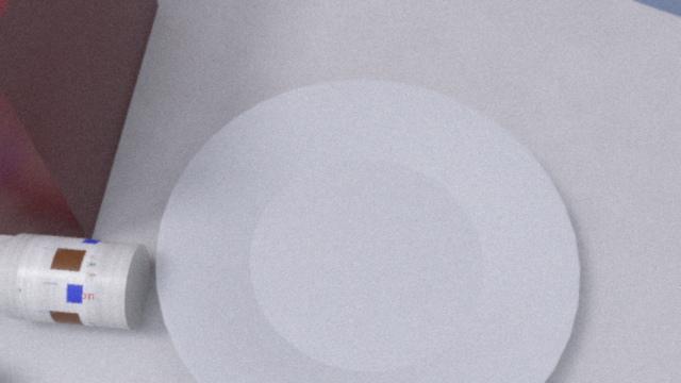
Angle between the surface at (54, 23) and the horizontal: 90°
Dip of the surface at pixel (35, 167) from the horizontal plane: 90°
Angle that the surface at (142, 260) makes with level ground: 90°
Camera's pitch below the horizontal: 59°
